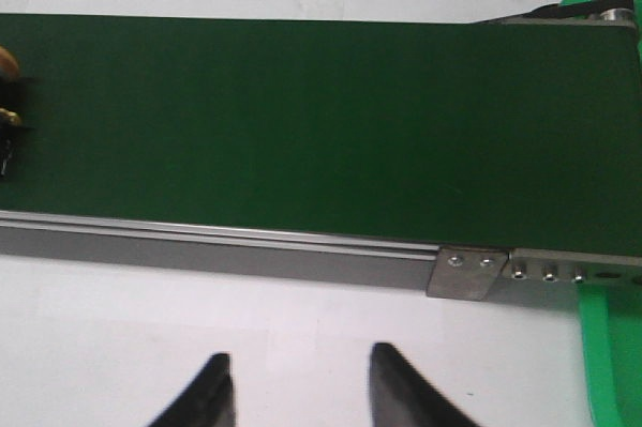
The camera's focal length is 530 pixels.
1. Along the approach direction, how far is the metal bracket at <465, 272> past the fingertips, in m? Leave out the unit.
0.167
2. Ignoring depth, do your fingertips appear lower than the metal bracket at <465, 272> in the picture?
yes
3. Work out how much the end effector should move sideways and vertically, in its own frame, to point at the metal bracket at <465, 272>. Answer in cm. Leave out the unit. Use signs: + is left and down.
[-8.8, 4.4]
